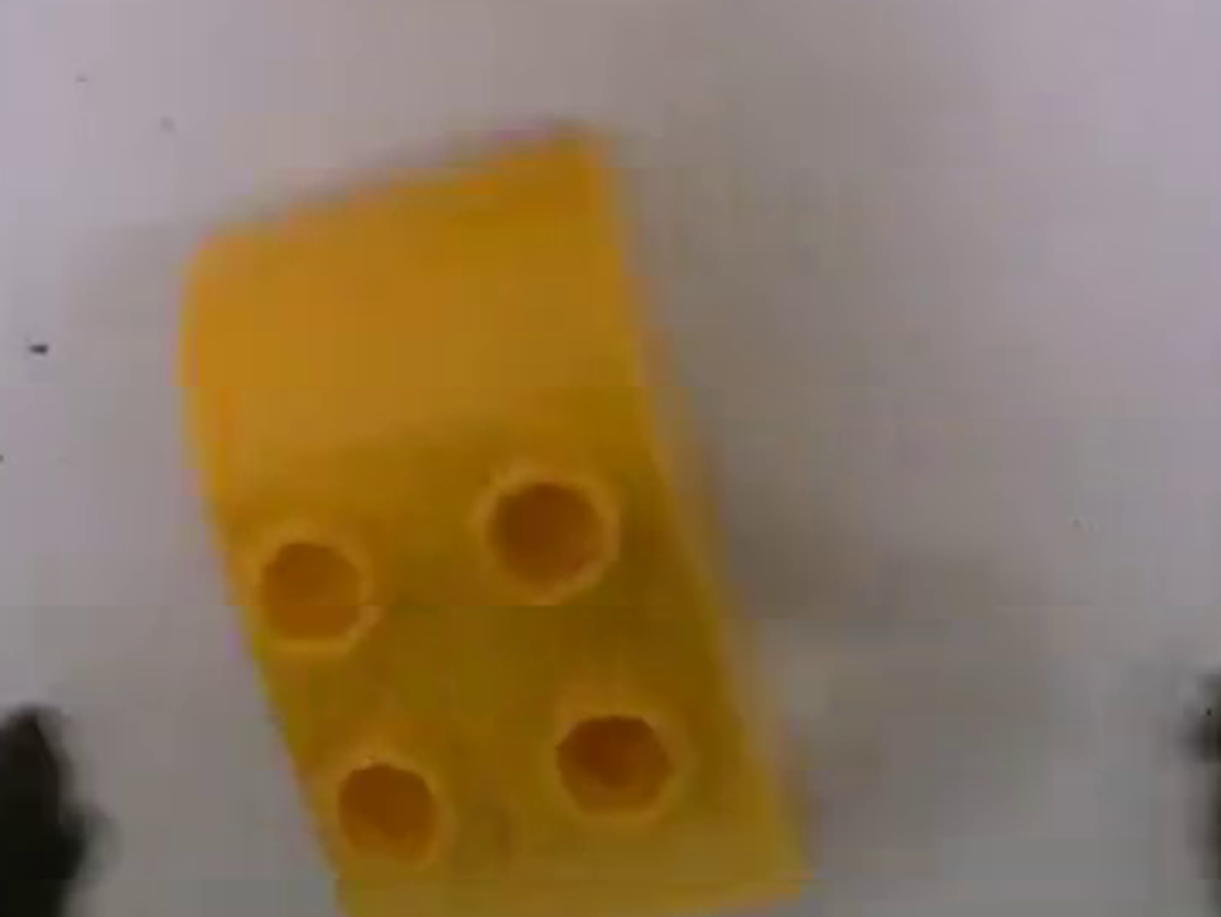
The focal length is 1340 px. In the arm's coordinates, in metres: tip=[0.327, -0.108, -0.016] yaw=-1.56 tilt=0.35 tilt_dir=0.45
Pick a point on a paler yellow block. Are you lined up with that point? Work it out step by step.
Paler yellow block: at (460, 525)
Going straight down, the gripper lands at: (645, 774)
Error right in the image ≈ -0.012 m
Error up in the image ≈ 0.020 m
Image right, in the arm's axes = (cos(yaw), sin(yaw)) = (cos(-1.56), sin(-1.56)) = (0.011, -1.000)
Image up, in the arm's axes = (-sin(yaw), cos(yaw)) = (1.000, 0.011)
Move = error right × image right + error up × image up = -0.012 × (0.011, -1.000) + 0.020 × (1.000, 0.011) = (0.020, 0.012) m
Target = tip + move = (0.327, -0.108) + (0.020, 0.012) = (0.347, -0.096) m
Distance to move = √(0.020² + 0.012²) = 0.023 m
Lined up (within 0.02 m)? 0.023 ≥ 0.02, so no
